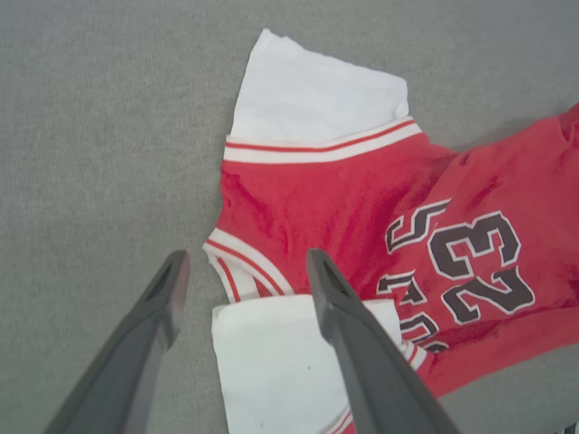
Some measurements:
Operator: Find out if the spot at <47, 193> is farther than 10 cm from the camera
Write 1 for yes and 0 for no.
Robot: 1
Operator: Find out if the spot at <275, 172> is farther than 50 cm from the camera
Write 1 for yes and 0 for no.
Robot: 0
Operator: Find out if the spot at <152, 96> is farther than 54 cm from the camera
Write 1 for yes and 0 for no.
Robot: 0
